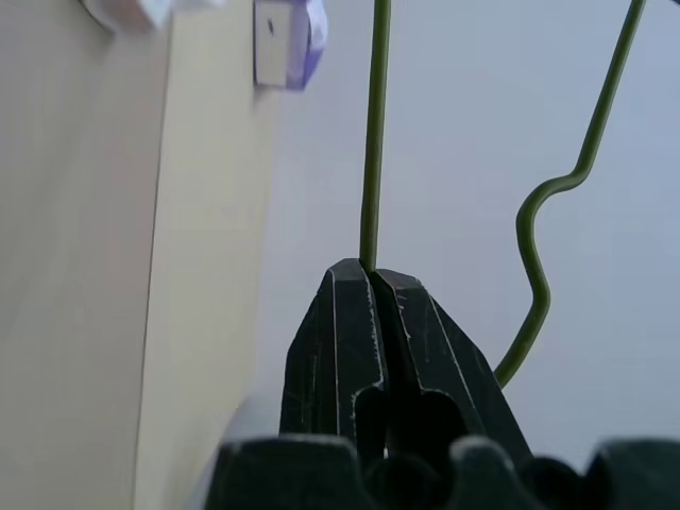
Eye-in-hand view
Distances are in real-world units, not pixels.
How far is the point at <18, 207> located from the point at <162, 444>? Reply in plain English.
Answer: Somewhere around 26.5 centimetres.
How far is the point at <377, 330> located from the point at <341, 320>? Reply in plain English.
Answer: Somewhere around 0.6 centimetres.
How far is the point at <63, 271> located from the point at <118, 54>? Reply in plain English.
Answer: Somewhere around 12.2 centimetres.
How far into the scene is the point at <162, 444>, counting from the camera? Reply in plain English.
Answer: Its depth is about 36.8 centimetres.
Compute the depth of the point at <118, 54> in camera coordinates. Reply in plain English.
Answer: Its depth is about 23.1 centimetres.
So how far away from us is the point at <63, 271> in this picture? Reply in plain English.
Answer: Close to 21.5 centimetres.
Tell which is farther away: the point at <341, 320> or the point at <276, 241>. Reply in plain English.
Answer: The point at <276, 241> is further.
